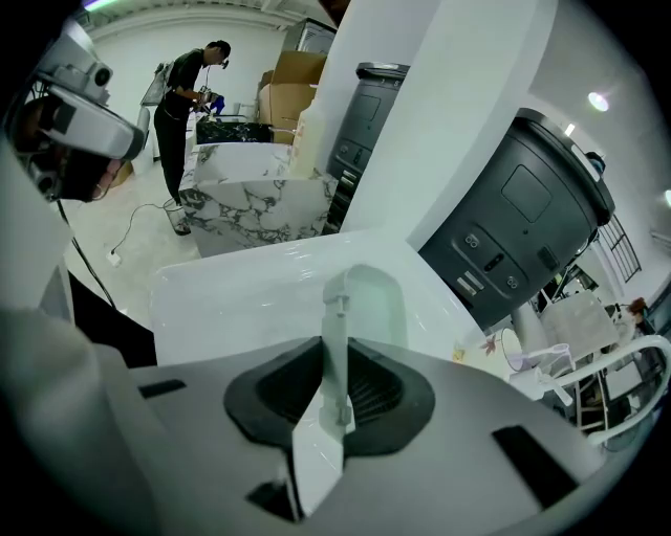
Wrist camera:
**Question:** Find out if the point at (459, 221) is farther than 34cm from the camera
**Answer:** Yep

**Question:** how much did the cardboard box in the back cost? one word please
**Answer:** unknown

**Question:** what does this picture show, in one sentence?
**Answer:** a gripper's fisheye camera view of a glossy white basin in a bright room, with dark grey cases to the right and a person standing in the back.

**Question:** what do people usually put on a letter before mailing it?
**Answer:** a postage stamp

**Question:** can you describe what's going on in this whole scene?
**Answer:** it's a wide fisheye view over a white basin with a faucet-like piece in front of it, and a cup with a toothbrush-like item sits at the right. a person in dark clothes stands in the background near a marble-patterned counter and a cardboard box. there are also big dark grey cases and white walls around the room.

